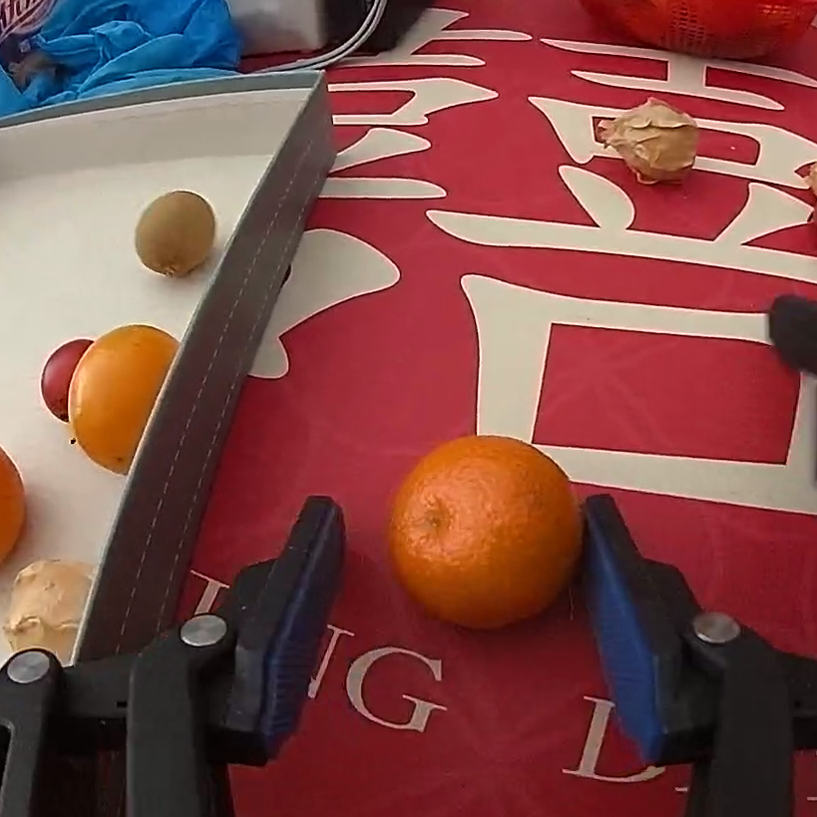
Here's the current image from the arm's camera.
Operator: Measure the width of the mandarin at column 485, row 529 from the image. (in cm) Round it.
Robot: 4 cm
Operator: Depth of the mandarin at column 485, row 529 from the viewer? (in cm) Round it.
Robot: 10 cm
